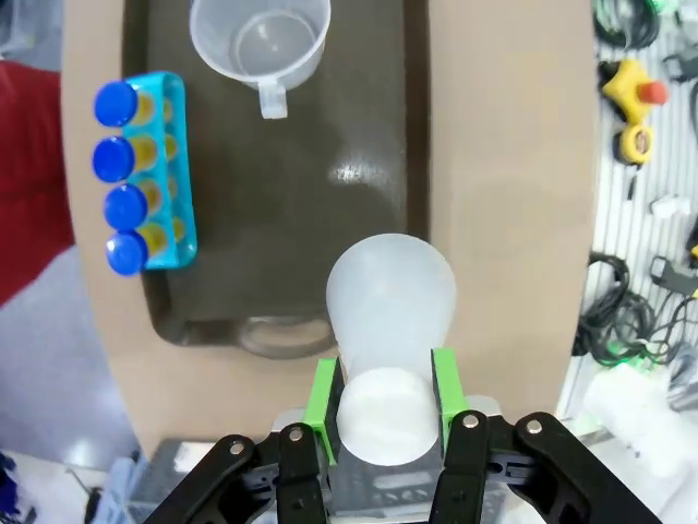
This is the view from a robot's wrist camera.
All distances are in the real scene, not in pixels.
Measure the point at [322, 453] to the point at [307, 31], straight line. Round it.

About 35 centimetres

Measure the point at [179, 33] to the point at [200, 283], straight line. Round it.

About 26 centimetres

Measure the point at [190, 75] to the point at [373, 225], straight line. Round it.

About 23 centimetres

